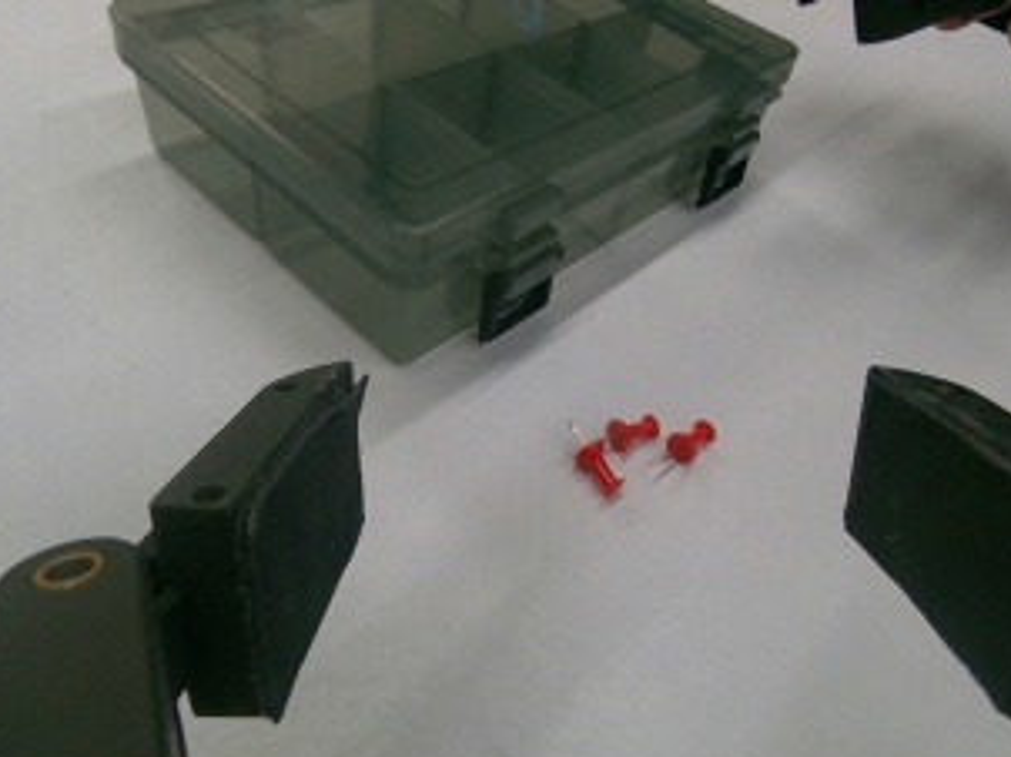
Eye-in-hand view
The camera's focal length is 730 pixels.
Prompt: I want to know how far the box latch at pixel (523, 259) is from the camera. [inches] No need to be exact. Number only.
Response: 8

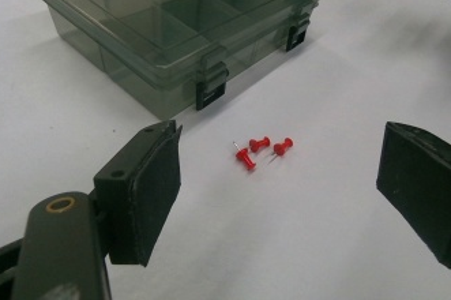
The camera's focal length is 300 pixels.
Prompt: I want to know how far the box latch at pixel (214, 72) is from the camera. [inches] No need to be exact. Number only.
Response: 8

